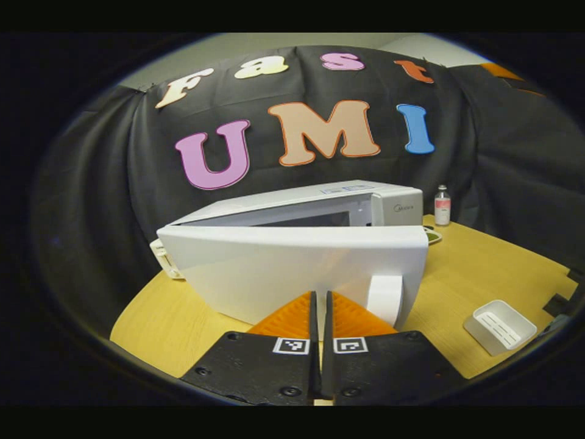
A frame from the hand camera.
From where the picture was taken, the half-open microwave door near (298, 267) is about 15 cm away.
The distance from the camera to the point at (311, 221) is 26 cm.
Looking at the point at (218, 264) and the point at (267, 236), the camera sits closer to the point at (267, 236).
Comparing how far the point at (346, 355) and the point at (442, 139) are from the camera, the nearer is the point at (346, 355).
The z-distance from the camera to the point at (170, 154) is 61 cm.
The point at (252, 179) has a depth from the camera of 67 cm.
